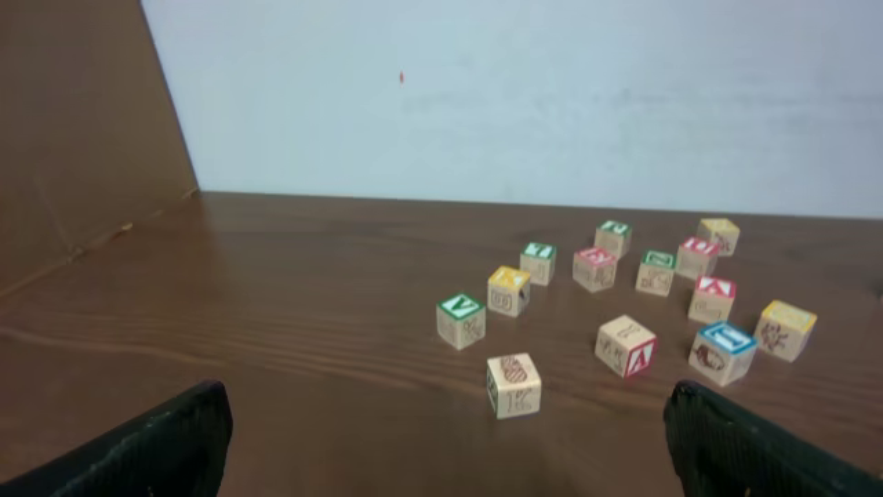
**The yellow-faced cube at [787, 323] and the red-faced cube at [697, 250]: which one is nearer to the camera?**
The yellow-faced cube.

**Would the white picture cube at [513, 377] make it through a 8 cm-wide passage?**
Yes.

**Estimate the distance from the camera to the white picture cube at [513, 377].**
29.8 cm.

**How far does the red-faced cube at [697, 250] sit from the white picture cube at [513, 377]?**
25.8 cm.

